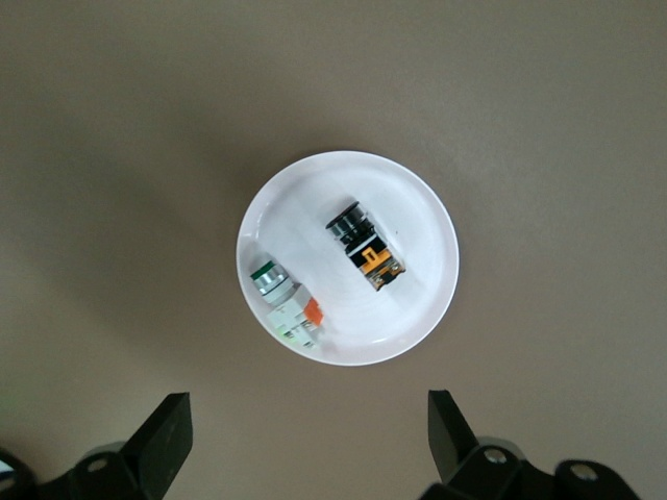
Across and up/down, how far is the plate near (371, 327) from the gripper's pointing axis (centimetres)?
right by 4.4, then down by 3.1
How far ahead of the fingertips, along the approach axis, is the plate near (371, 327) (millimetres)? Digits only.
194
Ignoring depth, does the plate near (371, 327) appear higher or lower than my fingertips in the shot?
higher
